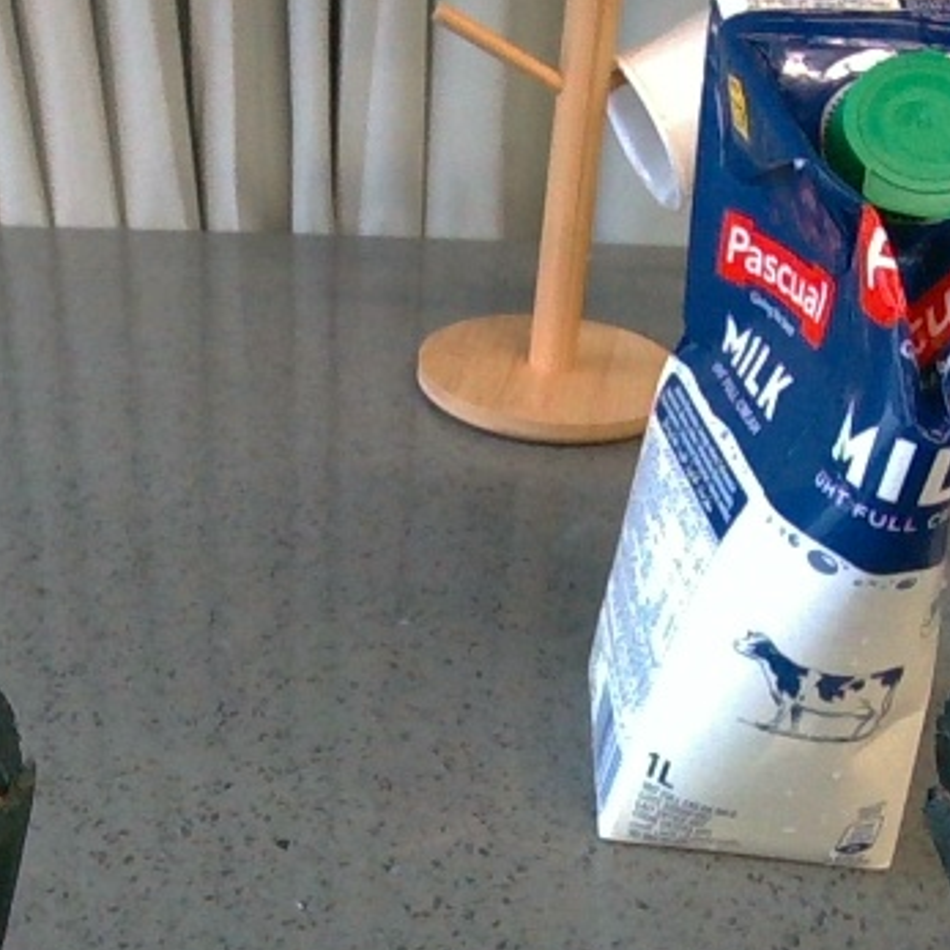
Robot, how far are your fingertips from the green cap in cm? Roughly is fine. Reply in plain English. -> It measures 16 centimetres.
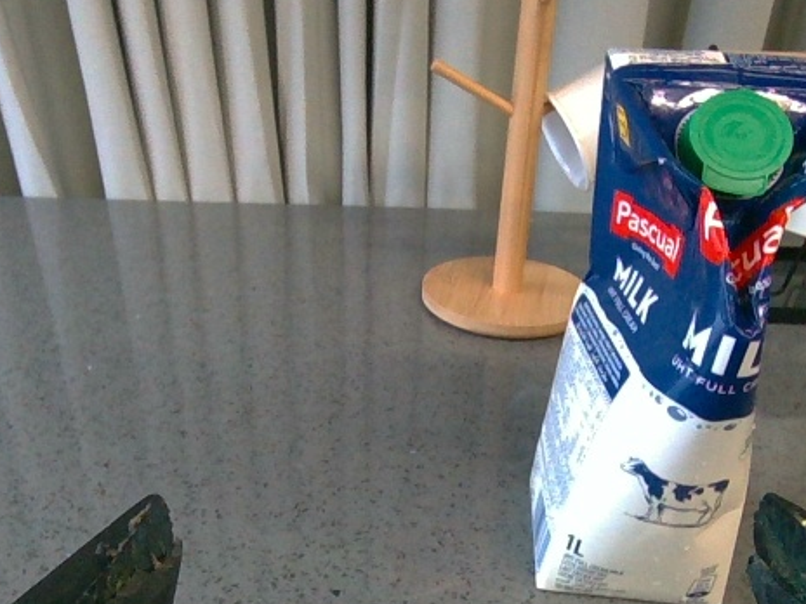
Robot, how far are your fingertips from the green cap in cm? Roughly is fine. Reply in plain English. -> It measures 16 centimetres.
